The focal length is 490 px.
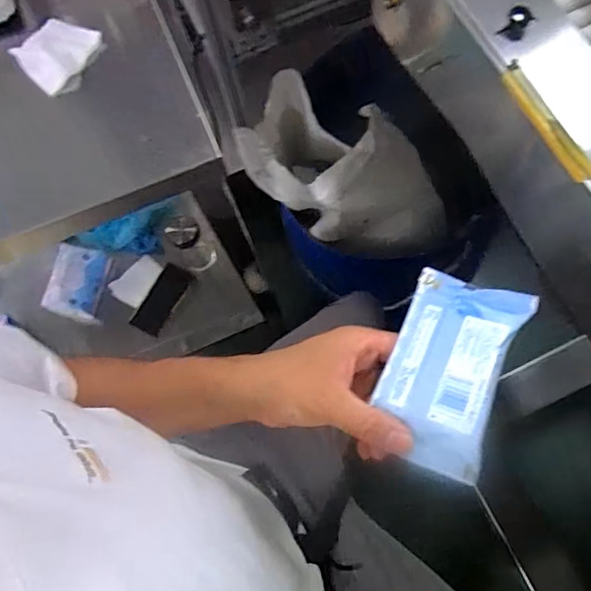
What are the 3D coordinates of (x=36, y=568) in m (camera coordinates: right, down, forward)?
(-0.108, 0.115, 0.211)

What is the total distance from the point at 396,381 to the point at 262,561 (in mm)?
184

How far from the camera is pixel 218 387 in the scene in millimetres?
378

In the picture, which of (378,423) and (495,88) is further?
(495,88)

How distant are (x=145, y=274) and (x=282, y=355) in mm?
787

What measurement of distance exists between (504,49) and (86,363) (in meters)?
0.523

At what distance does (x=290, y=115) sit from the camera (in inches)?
40.11

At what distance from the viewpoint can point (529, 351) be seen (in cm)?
111.6

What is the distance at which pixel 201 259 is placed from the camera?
3.656 feet

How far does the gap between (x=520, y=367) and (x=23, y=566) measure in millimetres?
1124

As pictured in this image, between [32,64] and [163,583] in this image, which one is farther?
[32,64]

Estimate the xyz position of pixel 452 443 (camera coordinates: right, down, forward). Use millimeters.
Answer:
(106, 100, 324)

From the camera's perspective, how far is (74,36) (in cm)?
55.8

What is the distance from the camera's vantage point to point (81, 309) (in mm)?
1039

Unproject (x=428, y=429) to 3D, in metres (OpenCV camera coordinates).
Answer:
(0.092, 0.092, 0.331)

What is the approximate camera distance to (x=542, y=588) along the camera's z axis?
112.0 centimetres

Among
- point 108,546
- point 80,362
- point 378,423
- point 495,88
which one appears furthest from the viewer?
point 495,88

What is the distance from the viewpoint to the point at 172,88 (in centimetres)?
52.4

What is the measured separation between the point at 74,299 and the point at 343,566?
2.449 ft

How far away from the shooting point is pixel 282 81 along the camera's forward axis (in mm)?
964

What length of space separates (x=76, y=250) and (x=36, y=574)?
93.1 cm

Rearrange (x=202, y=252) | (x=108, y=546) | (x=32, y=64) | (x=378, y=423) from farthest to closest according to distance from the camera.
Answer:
1. (x=202, y=252)
2. (x=32, y=64)
3. (x=378, y=423)
4. (x=108, y=546)

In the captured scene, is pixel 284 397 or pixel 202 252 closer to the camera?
pixel 284 397
